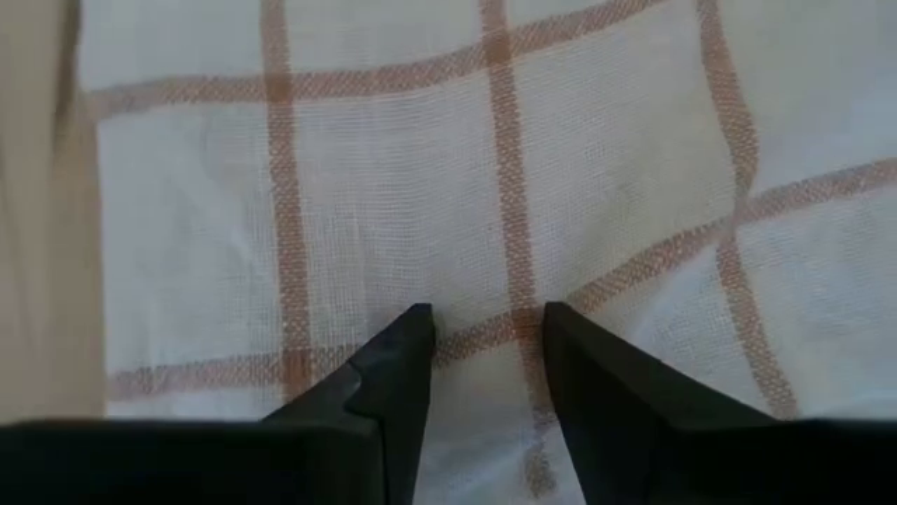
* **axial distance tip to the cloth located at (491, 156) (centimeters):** 1.7
